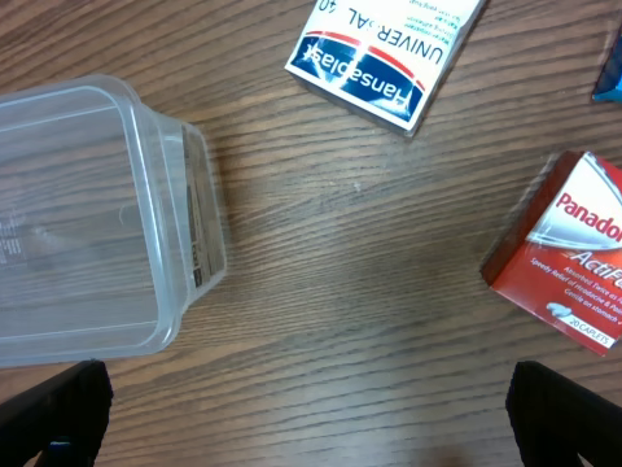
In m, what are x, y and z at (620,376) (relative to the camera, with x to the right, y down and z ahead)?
(0.187, 0.087, 0.256)

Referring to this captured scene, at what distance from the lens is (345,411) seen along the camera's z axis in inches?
11.53

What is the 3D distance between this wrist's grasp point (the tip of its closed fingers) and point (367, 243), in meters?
0.185

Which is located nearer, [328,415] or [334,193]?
[334,193]

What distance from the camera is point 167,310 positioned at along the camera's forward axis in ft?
0.623

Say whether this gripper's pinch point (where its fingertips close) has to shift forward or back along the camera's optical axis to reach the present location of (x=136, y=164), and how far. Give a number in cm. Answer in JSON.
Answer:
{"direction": "forward", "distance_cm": 9.3}

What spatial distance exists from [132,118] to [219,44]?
0.118m

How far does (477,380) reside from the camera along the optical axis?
273 millimetres

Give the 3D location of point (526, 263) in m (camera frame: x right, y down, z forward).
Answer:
(0.116, 0.016, 0.227)

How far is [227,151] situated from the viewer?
28.3cm

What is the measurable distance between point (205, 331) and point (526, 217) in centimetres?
22.5

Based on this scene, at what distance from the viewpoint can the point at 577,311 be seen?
0.225 metres

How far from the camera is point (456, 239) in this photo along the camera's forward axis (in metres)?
0.263

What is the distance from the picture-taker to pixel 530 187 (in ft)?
0.823

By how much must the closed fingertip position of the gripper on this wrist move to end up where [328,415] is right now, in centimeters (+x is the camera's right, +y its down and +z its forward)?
(1.4, 9.4, 20.1)

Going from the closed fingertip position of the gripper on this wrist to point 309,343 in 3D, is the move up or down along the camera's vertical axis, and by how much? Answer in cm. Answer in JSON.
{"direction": "down", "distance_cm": 4.1}

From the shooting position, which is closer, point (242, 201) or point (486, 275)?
point (486, 275)

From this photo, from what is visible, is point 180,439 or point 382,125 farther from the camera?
point 180,439

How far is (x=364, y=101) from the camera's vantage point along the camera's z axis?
0.743 ft

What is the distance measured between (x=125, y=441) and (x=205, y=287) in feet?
0.636

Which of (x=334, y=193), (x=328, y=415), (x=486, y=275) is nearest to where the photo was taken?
(x=486, y=275)

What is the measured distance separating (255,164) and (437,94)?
0.400ft

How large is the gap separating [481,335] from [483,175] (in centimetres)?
10.0

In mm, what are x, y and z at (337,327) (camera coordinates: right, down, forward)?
(18, 64, 286)

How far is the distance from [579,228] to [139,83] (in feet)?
0.941

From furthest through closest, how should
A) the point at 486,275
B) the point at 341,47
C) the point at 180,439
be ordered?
the point at 180,439 → the point at 486,275 → the point at 341,47

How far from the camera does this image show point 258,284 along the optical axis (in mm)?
292
